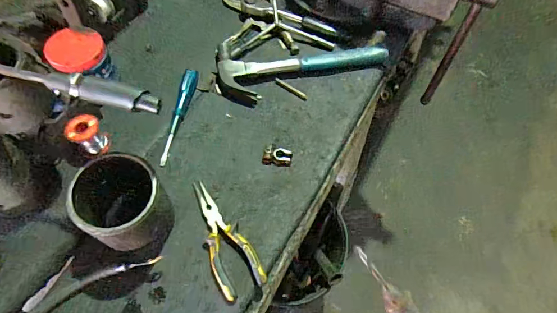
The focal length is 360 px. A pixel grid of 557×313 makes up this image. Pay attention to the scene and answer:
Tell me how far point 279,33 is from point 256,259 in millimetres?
446

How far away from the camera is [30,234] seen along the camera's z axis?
564 mm

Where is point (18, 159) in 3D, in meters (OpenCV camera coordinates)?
(-0.374, 0.004, 0.523)

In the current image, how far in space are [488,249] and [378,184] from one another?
429 millimetres

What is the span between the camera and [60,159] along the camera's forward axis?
58.7cm

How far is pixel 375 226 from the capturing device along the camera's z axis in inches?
53.00

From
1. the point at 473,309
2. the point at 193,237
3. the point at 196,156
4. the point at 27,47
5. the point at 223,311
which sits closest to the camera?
the point at 223,311

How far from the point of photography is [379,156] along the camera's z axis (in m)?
1.408

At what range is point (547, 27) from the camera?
1615mm

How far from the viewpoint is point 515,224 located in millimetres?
1286

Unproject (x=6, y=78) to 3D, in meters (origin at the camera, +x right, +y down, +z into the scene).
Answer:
(-0.307, -0.088, 0.410)

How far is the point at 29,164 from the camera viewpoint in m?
0.543

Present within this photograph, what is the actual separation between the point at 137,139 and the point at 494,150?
4.237ft

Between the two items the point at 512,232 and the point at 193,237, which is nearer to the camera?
the point at 193,237

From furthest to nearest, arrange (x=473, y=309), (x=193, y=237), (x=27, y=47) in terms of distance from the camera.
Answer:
(x=473, y=309) > (x=27, y=47) > (x=193, y=237)

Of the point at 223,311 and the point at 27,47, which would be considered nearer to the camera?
the point at 223,311

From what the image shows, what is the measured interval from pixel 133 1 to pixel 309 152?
486 mm

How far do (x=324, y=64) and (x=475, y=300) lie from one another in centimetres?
102.0

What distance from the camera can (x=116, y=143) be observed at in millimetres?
631

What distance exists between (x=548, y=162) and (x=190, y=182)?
1.360 m

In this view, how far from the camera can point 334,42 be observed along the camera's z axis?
73.4cm

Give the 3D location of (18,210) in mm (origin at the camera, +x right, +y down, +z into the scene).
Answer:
(-392, 81, 549)

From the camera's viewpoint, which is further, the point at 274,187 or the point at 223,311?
the point at 274,187
